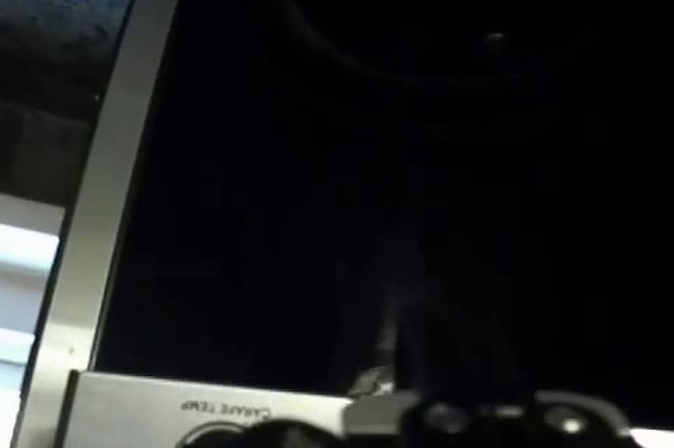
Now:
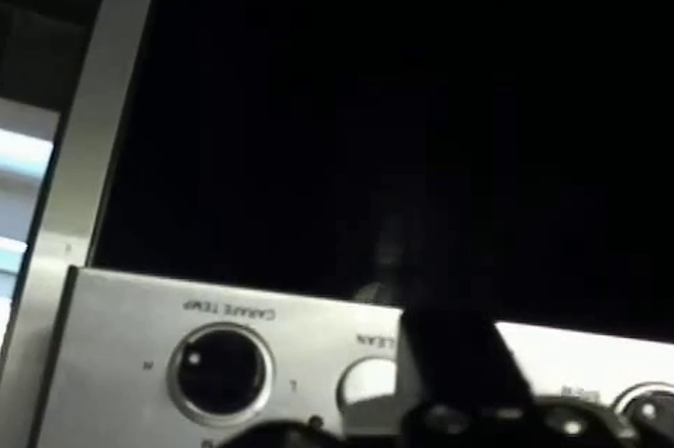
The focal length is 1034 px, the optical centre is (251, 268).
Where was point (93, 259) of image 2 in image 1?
[95, 362]
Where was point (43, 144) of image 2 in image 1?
[49, 239]
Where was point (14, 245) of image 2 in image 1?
[24, 339]
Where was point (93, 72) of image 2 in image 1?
[94, 178]
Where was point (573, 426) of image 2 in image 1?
on the gripper
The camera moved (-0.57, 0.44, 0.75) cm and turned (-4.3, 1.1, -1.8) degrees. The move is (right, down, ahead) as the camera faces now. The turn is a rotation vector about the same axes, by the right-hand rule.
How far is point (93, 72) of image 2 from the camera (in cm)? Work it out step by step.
Match in image 1: (94, 178)
Lens distortion: small
Without the rotation = (94, 178) rotated by (4.3, -1.1, 1.8) degrees = (76, 93)
Disparity in y = 93 - 72 = 21 px
Pixels from centre = 93 - 268 = -175 px
Depth = (focal length × move down - pixels from centre × move ahead) / disparity = (1034 × 0.44 - (-175) × 0.75) / 21 = (454.96 - (-131.25)) / 21 = 586.21 / 21 = 27.9 cm
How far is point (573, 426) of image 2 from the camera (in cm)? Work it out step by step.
Match in image 1: it moves with the camera, so can't triangulate
Estimated depth ≈ 12.7 cm
